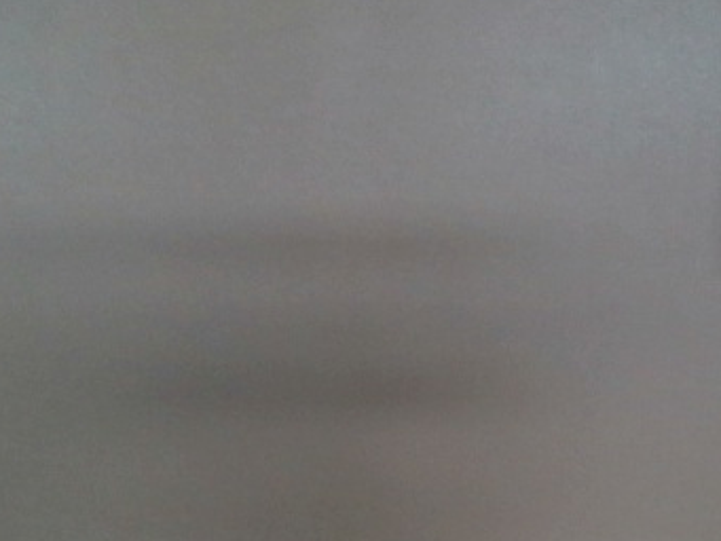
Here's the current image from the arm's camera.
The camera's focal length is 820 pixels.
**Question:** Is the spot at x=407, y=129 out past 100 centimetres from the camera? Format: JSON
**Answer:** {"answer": false}

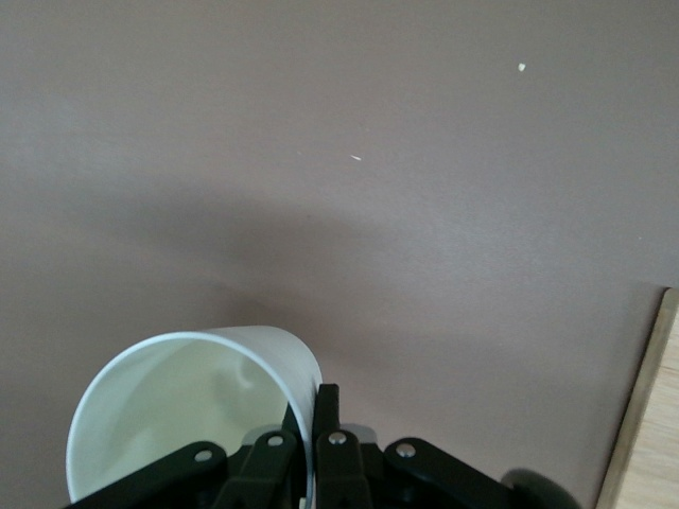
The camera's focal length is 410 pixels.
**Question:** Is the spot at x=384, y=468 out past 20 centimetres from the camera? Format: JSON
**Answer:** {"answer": false}

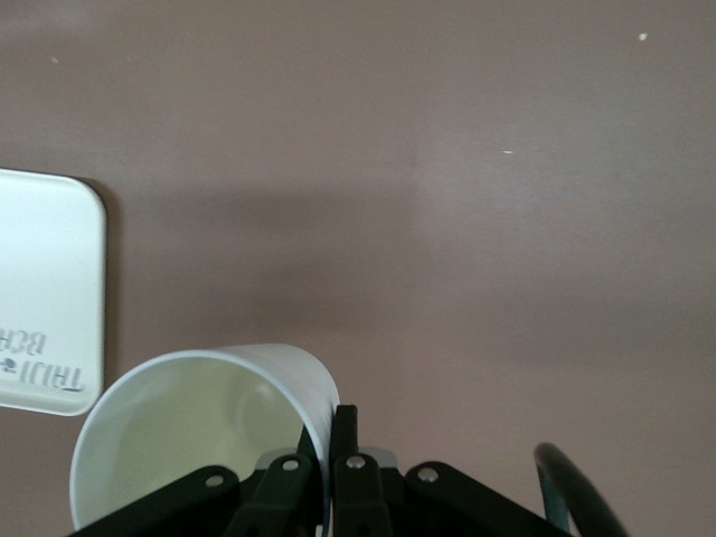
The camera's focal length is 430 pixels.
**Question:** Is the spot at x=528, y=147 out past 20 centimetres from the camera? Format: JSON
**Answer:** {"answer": true}

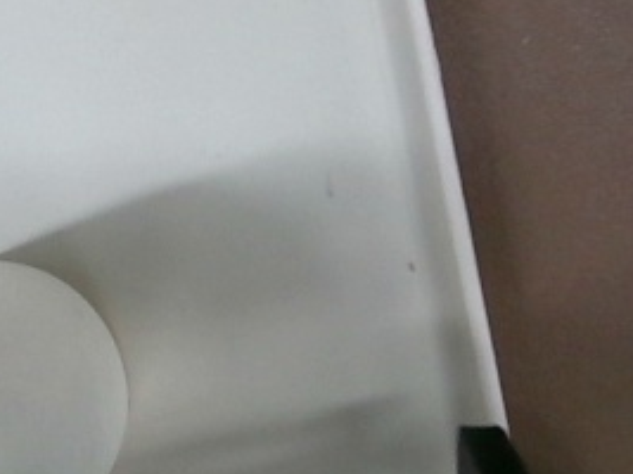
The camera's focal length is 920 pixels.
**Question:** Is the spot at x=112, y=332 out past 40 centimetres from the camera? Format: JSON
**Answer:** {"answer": false}

